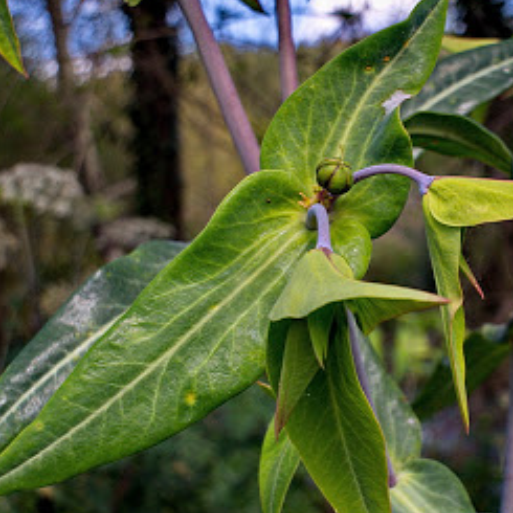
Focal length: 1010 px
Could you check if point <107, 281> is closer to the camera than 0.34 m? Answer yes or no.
Yes
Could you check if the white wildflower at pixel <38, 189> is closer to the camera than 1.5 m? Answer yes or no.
Yes
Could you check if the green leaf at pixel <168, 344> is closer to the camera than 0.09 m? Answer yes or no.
No
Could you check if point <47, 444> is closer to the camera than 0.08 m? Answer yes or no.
No
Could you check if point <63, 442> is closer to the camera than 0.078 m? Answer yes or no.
No
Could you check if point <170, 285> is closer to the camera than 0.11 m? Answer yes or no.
No
